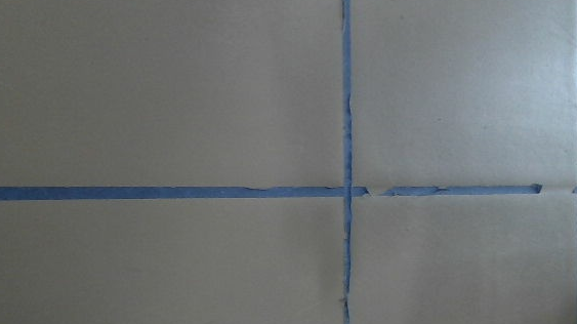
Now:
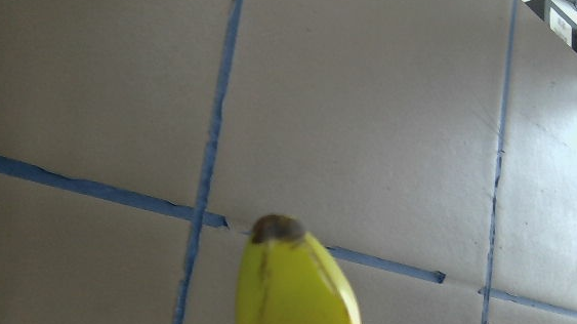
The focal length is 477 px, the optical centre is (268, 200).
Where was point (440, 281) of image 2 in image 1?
[537, 191]
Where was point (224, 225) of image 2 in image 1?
[366, 192]
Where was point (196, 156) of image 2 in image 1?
[338, 148]
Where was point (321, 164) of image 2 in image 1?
[428, 125]
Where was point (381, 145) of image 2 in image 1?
[474, 92]
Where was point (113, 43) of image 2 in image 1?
[269, 84]
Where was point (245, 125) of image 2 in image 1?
[367, 113]
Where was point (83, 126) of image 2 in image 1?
[265, 151]
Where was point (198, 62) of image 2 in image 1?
[326, 76]
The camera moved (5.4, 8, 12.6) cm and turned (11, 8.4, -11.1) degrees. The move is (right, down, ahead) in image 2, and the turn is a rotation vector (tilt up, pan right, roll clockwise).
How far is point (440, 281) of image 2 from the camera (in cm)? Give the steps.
Match in image 1: (537, 191)
Lens distortion: small
Corrected for the turn = (537, 191) rotated by (-11, -8.4, 11.1) degrees = (445, 324)
Shift in y = 324 − 281 = 43 px
Pixels from centre = 324 − 200 = 124 px
Depth = (focal length × move down − pixels from centre × move ahead) ÷ shift = (477 × 8 − 124 × 12.6) ÷ 43 = (3816 − 1562.4) ÷ 43 = 2253.6 ÷ 43 = 52.4 cm
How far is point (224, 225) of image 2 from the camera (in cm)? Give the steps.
Match in image 1: (366, 192)
Lens distortion: small
Corrected for the turn = (366, 192) rotated by (-11, -8.4, 11.1) degrees = (287, 296)
Shift in y = 296 − 225 = 71 px
Pixels from centre = 296 − 200 = 96 px
Depth = (focal length × move down − pixels from centre × move ahead) ÷ shift = (477 × 8 − 96 × 12.6) ÷ 71 = (3816 − 1209.6) ÷ 71 = 2606.4 ÷ 71 = 36.7 cm
